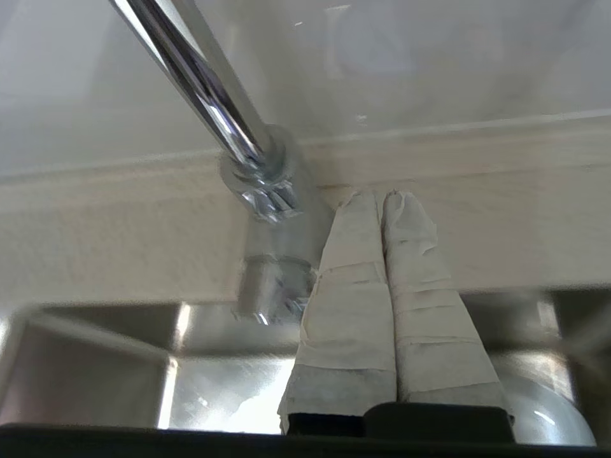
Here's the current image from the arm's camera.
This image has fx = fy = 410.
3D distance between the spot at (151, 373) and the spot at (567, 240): 0.488 meters
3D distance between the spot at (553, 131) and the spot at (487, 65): 0.081 meters
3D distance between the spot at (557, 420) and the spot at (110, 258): 0.468 meters
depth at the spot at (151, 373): 0.530 meters
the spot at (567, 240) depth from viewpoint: 0.276 meters
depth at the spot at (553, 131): 0.286 meters
